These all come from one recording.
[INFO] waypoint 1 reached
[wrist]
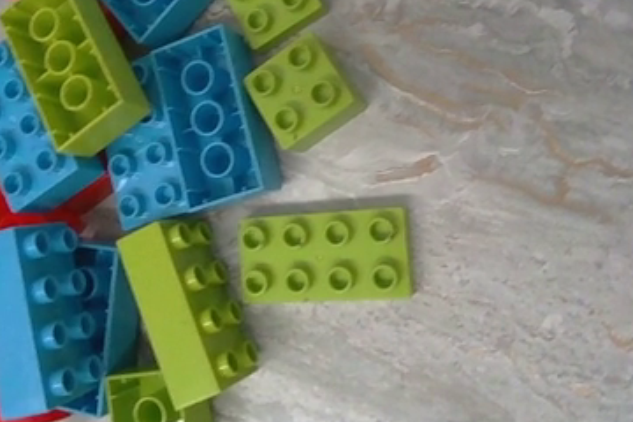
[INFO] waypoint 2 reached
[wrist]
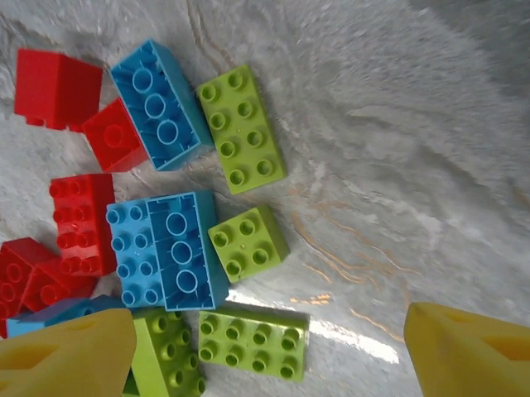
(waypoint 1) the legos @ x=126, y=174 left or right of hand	left
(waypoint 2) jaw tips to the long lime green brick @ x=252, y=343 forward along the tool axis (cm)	6
